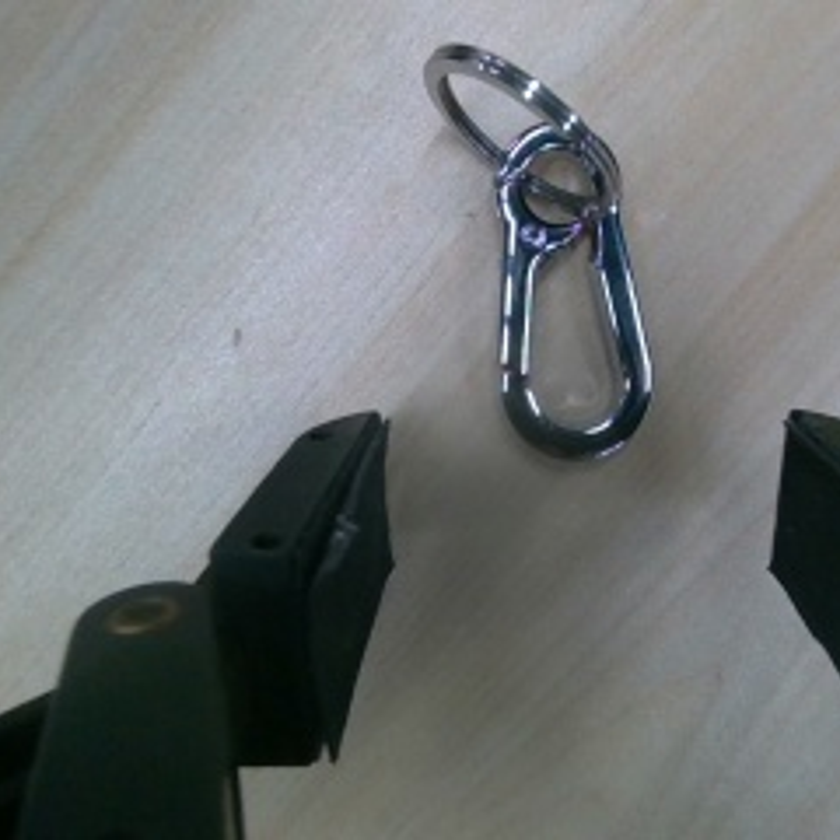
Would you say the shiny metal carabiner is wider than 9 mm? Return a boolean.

True

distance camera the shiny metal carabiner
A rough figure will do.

114 mm, roughly.

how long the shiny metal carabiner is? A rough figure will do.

around 47 mm

